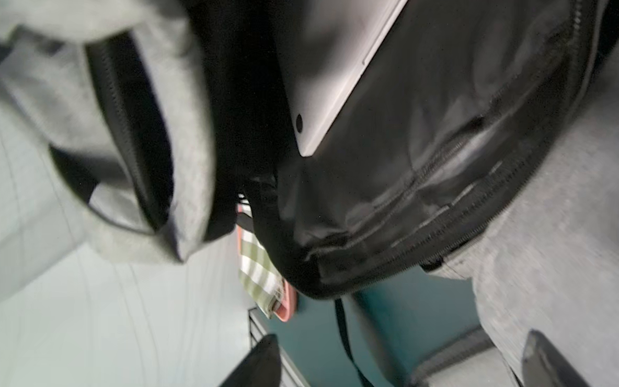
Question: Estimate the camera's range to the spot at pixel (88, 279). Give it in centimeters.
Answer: 61.9cm

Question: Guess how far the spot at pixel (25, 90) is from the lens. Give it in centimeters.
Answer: 12.8cm

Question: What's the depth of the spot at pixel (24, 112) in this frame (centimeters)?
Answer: 13.5cm

